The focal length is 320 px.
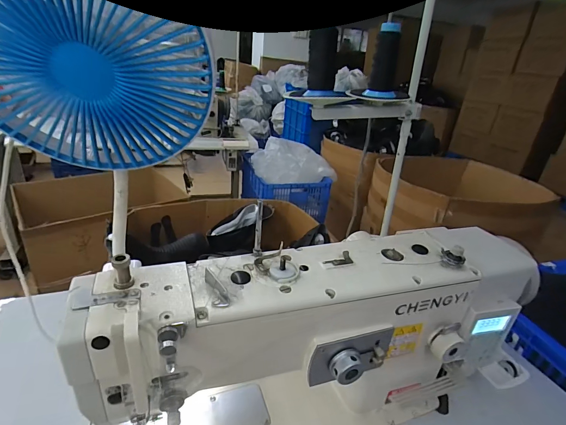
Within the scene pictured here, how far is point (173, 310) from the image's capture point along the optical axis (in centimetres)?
28.8

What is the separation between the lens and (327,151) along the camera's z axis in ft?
7.78

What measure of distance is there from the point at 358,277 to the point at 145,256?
81.7 centimetres

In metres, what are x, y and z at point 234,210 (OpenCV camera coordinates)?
(-0.200, -0.008, 1.321)

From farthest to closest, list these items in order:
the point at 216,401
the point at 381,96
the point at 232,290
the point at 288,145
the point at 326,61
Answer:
the point at 288,145, the point at 381,96, the point at 326,61, the point at 216,401, the point at 232,290

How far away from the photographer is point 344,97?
55.4cm

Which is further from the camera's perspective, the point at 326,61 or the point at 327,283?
the point at 326,61

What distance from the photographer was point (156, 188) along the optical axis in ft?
5.75

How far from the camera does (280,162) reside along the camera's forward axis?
164.9 cm

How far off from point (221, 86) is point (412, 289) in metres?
2.02

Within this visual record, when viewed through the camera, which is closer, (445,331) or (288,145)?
(445,331)

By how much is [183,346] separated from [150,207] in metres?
1.03

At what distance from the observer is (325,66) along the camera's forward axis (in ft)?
1.71

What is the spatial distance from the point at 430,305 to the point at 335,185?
1.97 metres

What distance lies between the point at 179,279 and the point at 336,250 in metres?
0.19

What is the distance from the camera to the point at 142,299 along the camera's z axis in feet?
0.97

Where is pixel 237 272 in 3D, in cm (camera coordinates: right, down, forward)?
(-4.9, 6.4, 34.6)

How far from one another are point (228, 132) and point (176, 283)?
1666 millimetres

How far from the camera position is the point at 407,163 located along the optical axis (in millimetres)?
2400

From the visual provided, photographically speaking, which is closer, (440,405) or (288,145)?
(440,405)

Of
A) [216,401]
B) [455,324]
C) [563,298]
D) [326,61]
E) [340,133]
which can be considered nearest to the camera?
[455,324]

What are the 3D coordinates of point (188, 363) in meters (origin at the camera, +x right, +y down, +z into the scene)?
(-0.090, 0.144, 0.308)

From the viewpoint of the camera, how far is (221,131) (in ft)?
6.15
